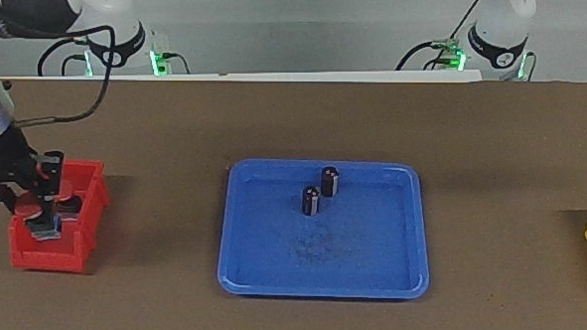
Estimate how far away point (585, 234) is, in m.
1.035
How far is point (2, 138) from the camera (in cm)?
66.0
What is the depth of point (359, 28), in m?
1.929
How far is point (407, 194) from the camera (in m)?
1.068
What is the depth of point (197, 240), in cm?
102.1
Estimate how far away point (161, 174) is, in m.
1.101
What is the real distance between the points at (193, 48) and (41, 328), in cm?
123.5
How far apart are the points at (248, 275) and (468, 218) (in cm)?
39.3
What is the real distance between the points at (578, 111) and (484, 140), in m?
0.214
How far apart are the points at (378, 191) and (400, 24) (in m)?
1.005
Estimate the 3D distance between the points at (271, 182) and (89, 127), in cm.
37.4
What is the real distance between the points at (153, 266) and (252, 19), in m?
1.109
